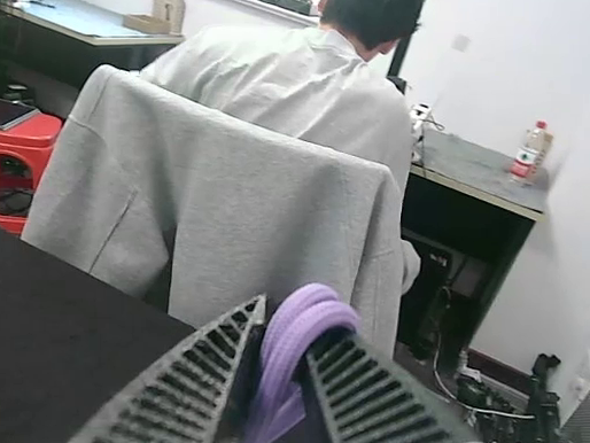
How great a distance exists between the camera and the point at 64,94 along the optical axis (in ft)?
8.891

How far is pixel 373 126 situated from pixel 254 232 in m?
0.278

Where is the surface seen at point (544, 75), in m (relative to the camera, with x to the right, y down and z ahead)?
(0.933, -0.547, 1.915)

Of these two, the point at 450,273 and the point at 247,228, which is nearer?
the point at 247,228

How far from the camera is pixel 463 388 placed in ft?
5.997

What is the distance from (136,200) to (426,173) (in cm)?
110.7

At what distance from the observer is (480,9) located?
6.326ft

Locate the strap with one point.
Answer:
[297, 343]

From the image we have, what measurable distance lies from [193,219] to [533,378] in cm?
161.2

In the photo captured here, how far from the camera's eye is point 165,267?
897 mm

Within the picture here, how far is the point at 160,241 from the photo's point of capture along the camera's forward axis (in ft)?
2.871

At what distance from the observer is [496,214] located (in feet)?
6.256

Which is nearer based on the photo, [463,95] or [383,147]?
[383,147]

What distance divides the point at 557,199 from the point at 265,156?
59.01 inches

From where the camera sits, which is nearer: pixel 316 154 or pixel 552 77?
pixel 316 154

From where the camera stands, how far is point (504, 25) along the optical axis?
1.913 metres

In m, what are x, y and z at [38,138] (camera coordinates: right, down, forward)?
(-0.833, -0.271, 1.732)

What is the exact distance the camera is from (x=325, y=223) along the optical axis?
792 mm
